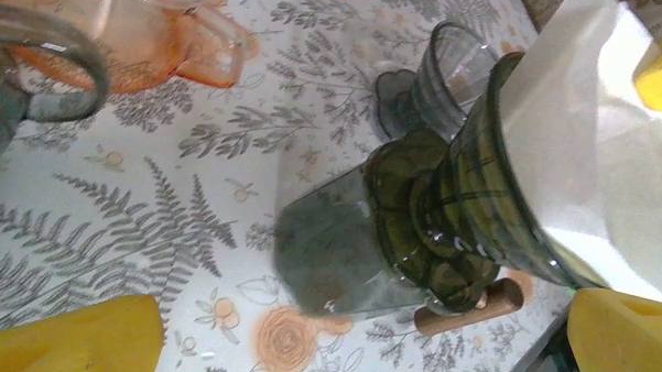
If I pad the canvas so the dripper near (468, 188) ends up centred, which side needs no padding, right or left?
=> Left
Asked to hand over the left-hand one of the two as seen in the picture, which would you give, the dripper near (468, 188) or the coffee filter near (595, 143)?
=> The dripper
Is the coffee filter near (595, 143)'s pixel x-coordinate greater than half the image width?
=> Yes
